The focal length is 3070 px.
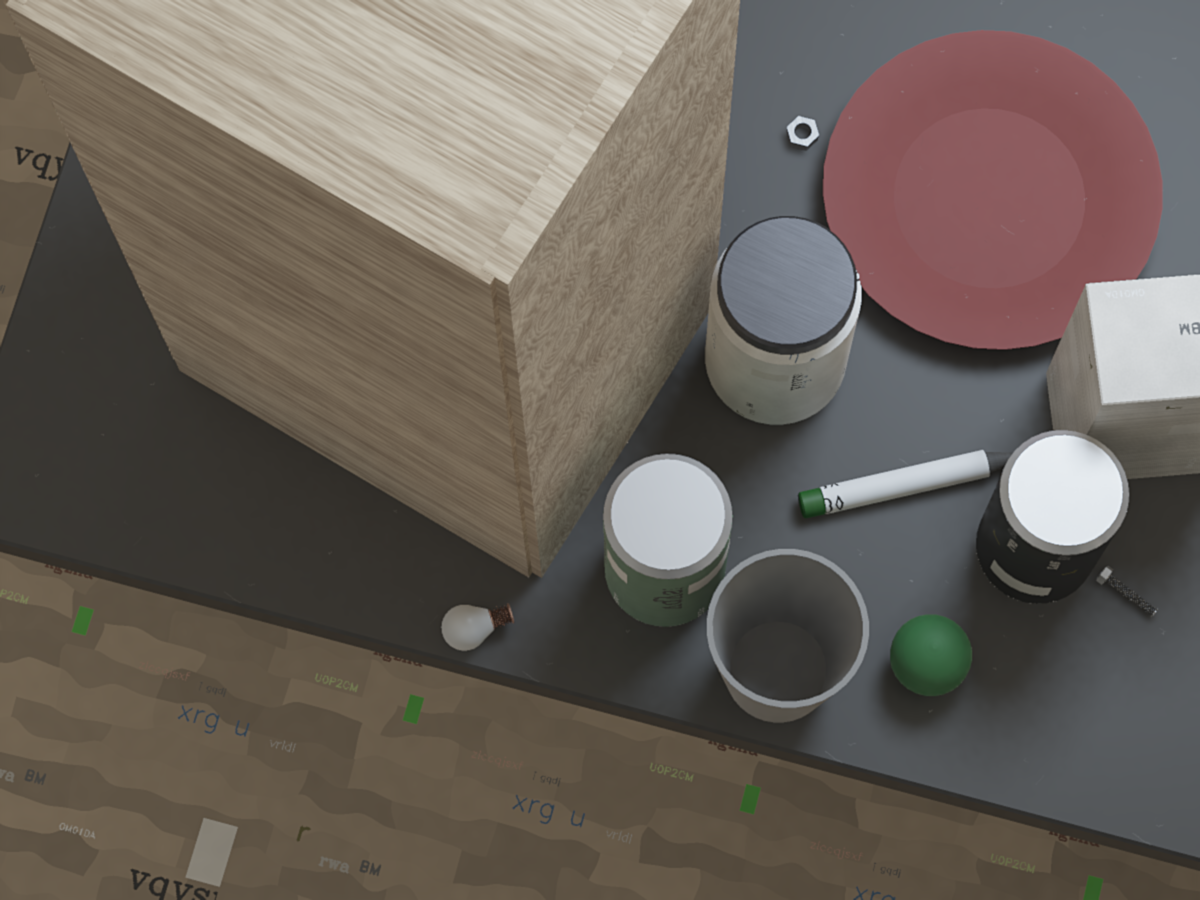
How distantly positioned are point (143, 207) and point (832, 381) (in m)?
0.42

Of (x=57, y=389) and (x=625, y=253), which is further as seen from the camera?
(x=57, y=389)

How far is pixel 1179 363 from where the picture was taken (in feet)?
5.10

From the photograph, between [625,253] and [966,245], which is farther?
[966,245]

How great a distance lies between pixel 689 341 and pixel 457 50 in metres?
0.51

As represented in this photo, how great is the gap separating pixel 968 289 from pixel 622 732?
708 millimetres

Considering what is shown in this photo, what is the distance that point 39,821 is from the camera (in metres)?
2.32

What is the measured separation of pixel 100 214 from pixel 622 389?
0.35 metres

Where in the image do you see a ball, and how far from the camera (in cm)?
[930, 655], 163.1 cm

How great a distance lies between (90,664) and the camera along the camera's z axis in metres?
2.35

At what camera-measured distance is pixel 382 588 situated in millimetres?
1687

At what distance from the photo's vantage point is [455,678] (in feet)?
7.71

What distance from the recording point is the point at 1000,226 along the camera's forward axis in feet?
5.70

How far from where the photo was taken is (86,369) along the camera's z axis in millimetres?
1723

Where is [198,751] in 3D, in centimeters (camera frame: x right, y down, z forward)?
(-30.5, 22.9, 233.5)

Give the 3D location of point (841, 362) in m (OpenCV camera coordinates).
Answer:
(0.129, -0.047, 1.647)

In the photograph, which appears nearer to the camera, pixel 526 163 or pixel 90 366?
pixel 526 163

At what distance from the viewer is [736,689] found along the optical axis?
156.7cm

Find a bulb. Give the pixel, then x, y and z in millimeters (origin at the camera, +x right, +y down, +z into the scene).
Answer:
[472,625], at (-69, 95, 1657)
